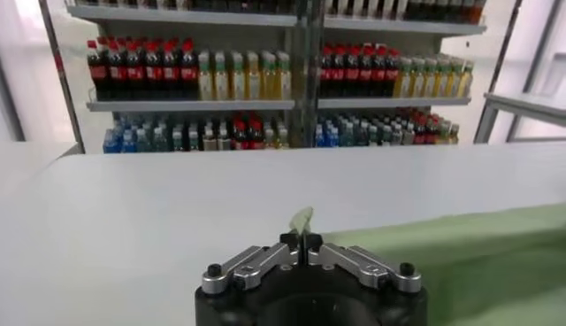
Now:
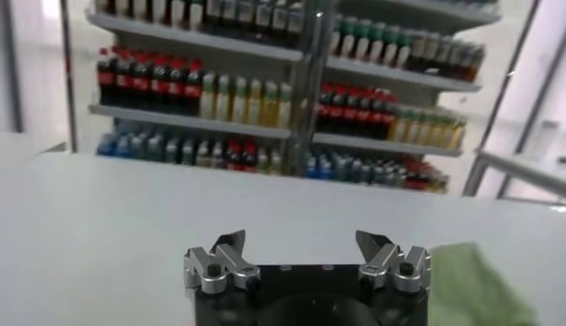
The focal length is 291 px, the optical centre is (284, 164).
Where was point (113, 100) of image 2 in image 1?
[110, 94]
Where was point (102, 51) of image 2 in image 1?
[90, 44]
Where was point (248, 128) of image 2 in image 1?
[250, 104]
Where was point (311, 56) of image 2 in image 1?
[306, 18]
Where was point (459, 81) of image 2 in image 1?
[462, 23]
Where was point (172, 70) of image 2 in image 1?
[165, 54]
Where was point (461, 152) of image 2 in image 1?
[469, 99]
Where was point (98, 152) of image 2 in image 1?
[105, 150]
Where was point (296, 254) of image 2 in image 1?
[332, 225]
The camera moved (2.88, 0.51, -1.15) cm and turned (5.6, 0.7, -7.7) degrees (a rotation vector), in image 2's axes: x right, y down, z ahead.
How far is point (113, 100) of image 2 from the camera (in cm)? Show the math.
Same point in image 1: (110, 94)
Lens distortion: small
With the camera's turn undone = (110, 94) rotated by (-5.6, -0.7, 7.7) degrees = (118, 101)
Shift in x = 118 − 113 = 5 px, too small to triangulate
Estimated depth ≈ 125.1 cm
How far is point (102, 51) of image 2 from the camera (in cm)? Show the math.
Same point in image 1: (90, 44)
Lens distortion: small
With the camera's turn undone = (90, 44) rotated by (-5.6, -0.7, 7.7) degrees = (108, 51)
Shift in x = 108 − 102 = 6 px, too small to triangulate
Estimated depth ≈ 119.1 cm
